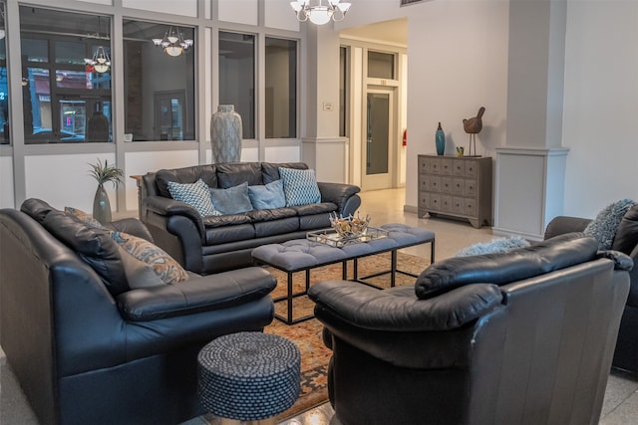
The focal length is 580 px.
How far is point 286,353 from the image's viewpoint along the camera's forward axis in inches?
86.4

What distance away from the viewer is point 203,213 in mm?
5125

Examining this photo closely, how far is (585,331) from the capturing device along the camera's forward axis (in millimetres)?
2150

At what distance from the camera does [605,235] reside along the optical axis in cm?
314

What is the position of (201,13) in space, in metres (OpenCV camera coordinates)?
(-1.60, -2.73, 8.01)

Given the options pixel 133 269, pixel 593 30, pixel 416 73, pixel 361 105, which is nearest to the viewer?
pixel 133 269

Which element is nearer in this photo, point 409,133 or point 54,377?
point 54,377

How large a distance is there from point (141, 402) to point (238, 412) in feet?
1.86

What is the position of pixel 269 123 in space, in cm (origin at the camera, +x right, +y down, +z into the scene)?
(-77, -138, 911)

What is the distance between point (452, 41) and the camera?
782cm

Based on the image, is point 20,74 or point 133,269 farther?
point 20,74

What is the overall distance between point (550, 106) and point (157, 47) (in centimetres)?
501

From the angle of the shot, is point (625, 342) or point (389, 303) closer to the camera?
point (389, 303)

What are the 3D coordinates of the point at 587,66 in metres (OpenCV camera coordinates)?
(2.92, -1.60, 6.36)

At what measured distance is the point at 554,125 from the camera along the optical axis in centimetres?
651

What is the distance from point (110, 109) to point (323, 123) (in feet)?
10.7

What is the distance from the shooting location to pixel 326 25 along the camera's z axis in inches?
357

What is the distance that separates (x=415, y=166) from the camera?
8.64 m

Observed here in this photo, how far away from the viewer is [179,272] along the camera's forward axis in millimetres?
2764

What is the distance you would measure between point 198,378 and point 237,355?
0.17 meters

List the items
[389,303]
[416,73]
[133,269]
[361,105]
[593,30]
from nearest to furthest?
[389,303]
[133,269]
[593,30]
[416,73]
[361,105]

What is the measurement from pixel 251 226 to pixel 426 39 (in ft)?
14.7

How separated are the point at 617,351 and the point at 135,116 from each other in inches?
252
